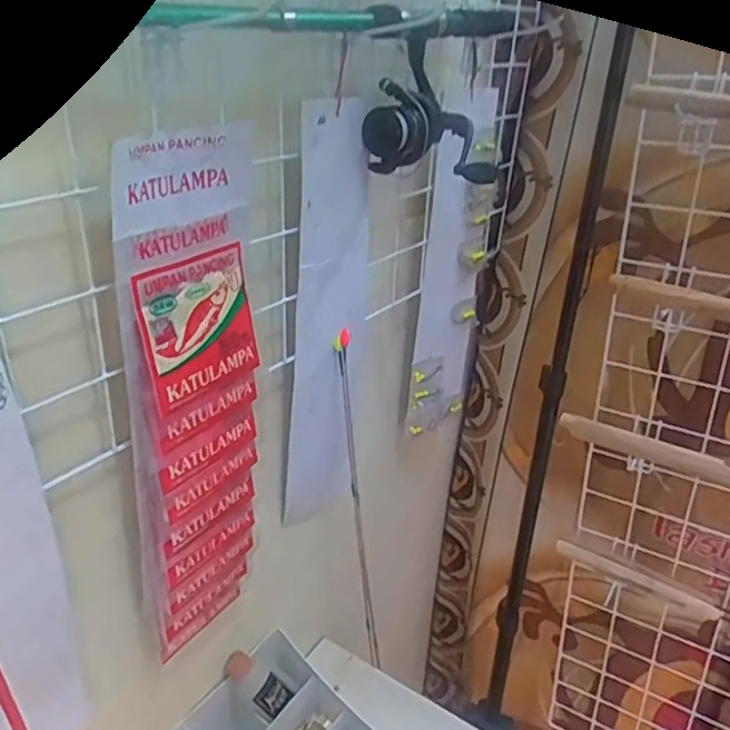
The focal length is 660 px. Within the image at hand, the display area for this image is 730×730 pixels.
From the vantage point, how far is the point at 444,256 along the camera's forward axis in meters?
0.754

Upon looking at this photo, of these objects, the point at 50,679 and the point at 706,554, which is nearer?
the point at 50,679

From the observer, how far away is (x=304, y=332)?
0.602 meters

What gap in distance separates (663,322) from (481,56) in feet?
1.098

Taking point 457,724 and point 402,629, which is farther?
point 402,629

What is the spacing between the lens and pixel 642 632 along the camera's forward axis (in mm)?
867

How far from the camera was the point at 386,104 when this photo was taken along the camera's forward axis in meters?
0.564

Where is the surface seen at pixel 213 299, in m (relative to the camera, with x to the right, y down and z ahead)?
(-0.108, -0.046, 0.473)

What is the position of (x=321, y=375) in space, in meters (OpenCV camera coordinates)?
(-0.042, 0.010, 0.636)

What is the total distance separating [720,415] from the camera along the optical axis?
731 millimetres

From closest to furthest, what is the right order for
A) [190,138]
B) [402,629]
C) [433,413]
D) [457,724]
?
[190,138]
[457,724]
[433,413]
[402,629]

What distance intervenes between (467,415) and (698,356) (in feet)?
1.187

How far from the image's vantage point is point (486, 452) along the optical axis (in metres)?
1.000

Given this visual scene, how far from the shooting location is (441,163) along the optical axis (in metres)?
0.688

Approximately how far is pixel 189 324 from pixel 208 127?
13.3 cm

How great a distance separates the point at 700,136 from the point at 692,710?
2.410 ft

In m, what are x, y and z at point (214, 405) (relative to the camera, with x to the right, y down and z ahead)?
(-0.112, 0.030, 0.492)

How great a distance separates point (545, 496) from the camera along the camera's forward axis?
99.0cm

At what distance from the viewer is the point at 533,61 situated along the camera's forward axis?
2.614 ft

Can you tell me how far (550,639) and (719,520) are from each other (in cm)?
39.0

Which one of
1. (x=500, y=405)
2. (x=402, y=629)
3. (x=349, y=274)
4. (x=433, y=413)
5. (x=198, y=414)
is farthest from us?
(x=402, y=629)

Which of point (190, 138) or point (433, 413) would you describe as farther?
point (433, 413)

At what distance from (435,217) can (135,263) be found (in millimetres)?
392
